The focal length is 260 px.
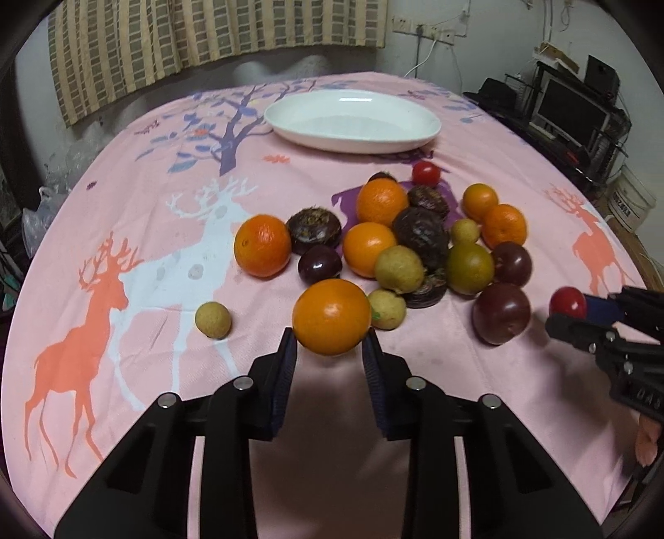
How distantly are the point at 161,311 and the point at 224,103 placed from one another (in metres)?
0.47

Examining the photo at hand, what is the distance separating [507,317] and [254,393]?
139 mm

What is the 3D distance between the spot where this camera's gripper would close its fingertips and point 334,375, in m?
0.03

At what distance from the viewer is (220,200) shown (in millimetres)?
232

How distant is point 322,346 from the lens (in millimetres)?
105

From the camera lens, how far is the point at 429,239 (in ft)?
0.48

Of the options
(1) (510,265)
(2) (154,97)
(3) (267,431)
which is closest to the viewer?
(3) (267,431)

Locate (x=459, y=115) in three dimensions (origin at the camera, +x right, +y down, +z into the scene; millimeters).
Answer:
(274, -330, 407)

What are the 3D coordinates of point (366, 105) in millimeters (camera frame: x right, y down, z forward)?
(68, -299, 383)

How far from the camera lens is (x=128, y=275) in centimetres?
17.5

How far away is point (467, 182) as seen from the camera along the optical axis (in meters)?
0.26

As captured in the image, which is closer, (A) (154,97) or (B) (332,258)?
(B) (332,258)

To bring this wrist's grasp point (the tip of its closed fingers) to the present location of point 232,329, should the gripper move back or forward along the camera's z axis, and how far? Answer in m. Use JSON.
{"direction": "forward", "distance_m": 0.025}

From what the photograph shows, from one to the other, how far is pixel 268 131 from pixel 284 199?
183mm

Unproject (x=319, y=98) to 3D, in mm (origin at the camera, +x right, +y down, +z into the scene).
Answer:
(-16, -314, 382)

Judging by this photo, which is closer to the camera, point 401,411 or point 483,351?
point 401,411

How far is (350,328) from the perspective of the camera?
0.10m

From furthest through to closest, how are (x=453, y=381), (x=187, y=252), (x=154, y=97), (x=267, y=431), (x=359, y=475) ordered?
(x=154, y=97) > (x=187, y=252) > (x=453, y=381) > (x=359, y=475) > (x=267, y=431)

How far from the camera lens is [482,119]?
0.40 m

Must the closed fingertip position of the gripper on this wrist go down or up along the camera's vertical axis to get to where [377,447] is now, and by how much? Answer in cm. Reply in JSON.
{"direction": "down", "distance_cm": 5.9}

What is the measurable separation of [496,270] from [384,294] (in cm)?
9.5

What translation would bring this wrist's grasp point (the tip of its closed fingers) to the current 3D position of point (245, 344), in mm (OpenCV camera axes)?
(-51, 10, 17)

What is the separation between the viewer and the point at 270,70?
0.79 m

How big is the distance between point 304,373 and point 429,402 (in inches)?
3.40

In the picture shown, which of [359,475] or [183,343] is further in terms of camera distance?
[183,343]

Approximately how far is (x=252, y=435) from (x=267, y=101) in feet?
1.75

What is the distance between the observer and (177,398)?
65mm
